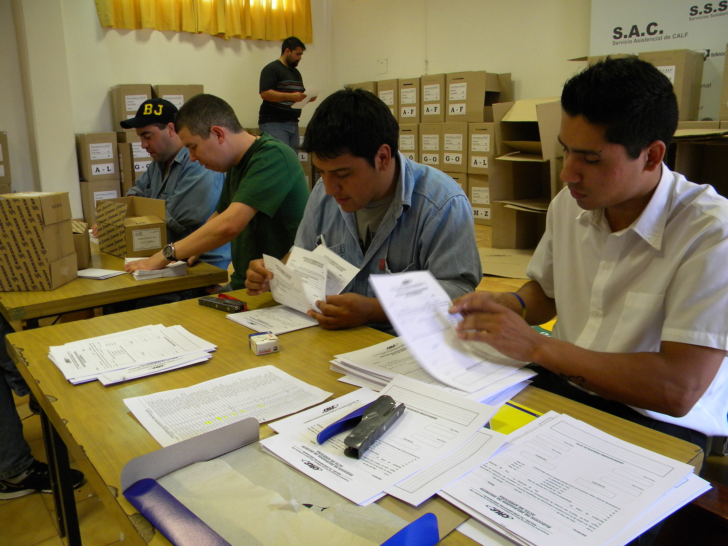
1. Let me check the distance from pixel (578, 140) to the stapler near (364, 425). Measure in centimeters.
The stapler near (364, 425) lies at a distance from pixel (578, 140) of about 55.2 cm.
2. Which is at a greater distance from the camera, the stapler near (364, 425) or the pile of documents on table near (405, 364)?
Of the stapler near (364, 425) and the pile of documents on table near (405, 364), the one farther from the camera is the pile of documents on table.
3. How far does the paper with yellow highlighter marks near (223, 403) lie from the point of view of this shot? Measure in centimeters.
The depth of the paper with yellow highlighter marks near (223, 403) is 112.6 cm.
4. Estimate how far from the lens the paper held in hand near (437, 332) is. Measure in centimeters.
Relative to the camera, the paper held in hand near (437, 332) sits at a depth of 117.7 cm.
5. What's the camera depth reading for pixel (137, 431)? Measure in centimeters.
Pixel (137, 431) sits 105.6 cm from the camera.
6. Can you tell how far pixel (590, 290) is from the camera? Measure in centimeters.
From the viewpoint of this photo, pixel (590, 290) is 134.3 cm away.
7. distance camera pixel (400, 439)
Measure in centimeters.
The picture puts pixel (400, 439) at a depth of 101.8 cm.
